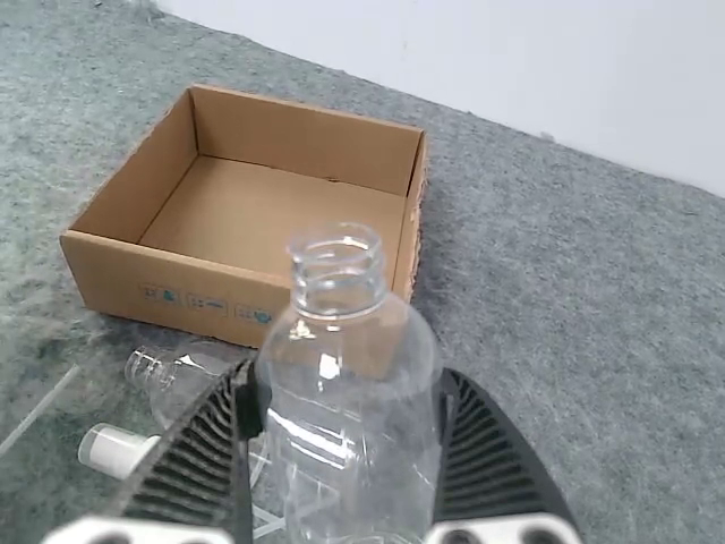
Query: Estimate, in the real 3D scene, the distance from the spot at pixel column 158, row 329 to the cardboard box at column 171, row 288.
Result: ~0.037m
Query: Depth reading at the cardboard box at column 171, row 288?
Result: ~0.228m
Query: Does the spot at pixel column 531, row 232 appear closer to the camera than the spot at pixel column 680, row 517 in this picture?
Result: no
Query: What's the camera's distance to the spot at pixel column 158, row 329?
Result: ~0.254m
Query: What's the camera depth reading for the spot at pixel column 512, row 41?
Result: ~0.392m
Query: Camera distance of the spot at pixel column 16, row 87?
Result: ~0.372m
